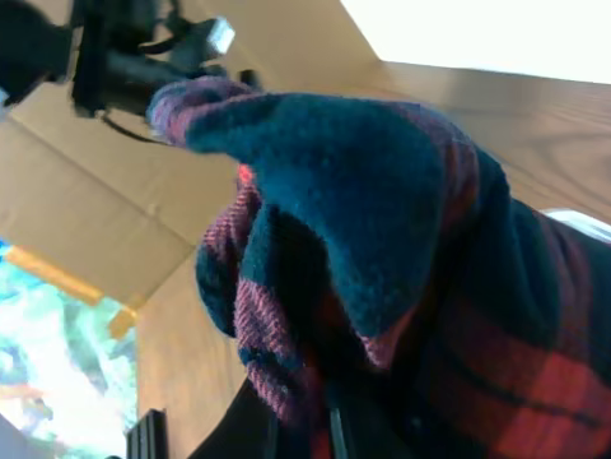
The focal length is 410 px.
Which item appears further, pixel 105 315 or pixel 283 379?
pixel 105 315

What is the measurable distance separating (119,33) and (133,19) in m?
0.017

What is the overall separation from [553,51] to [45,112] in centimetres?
85.5

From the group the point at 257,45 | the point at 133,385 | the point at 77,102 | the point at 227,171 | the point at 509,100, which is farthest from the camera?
the point at 133,385

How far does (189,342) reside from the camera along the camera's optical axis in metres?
0.737

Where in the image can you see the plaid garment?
(411,242)

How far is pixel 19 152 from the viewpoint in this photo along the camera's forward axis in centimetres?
79.7

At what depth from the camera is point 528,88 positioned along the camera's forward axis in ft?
1.782

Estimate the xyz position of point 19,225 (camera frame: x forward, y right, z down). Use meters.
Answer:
(0.842, -0.589, -0.009)

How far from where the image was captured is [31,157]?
0.806 meters

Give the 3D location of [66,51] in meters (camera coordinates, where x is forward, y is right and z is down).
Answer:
(0.313, -0.183, -0.136)

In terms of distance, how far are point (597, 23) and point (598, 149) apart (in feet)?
0.428

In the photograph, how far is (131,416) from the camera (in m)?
1.115

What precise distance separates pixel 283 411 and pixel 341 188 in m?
0.039

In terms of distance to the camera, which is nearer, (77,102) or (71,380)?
(77,102)

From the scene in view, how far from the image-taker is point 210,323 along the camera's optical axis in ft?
2.379

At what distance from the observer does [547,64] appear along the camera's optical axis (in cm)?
52.3

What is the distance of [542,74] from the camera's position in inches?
21.46
